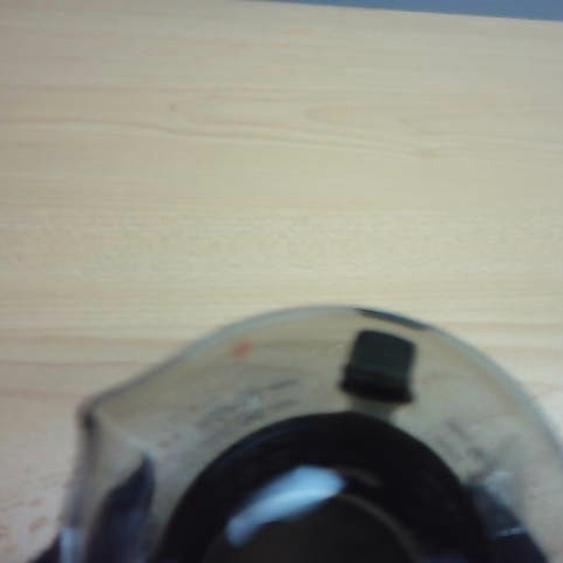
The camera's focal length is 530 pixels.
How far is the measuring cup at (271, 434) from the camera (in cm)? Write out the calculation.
Real size ≈ 11.8 cm
Edge pixels: (80, 434), (554, 434)
Apparent size = 554 - 80 = 474 px
Depth = focal length × real size / apparent size = 530 × 11.8 / 474 = 13.2 cm
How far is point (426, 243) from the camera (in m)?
0.198
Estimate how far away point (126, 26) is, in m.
0.328
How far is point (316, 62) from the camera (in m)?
0.319
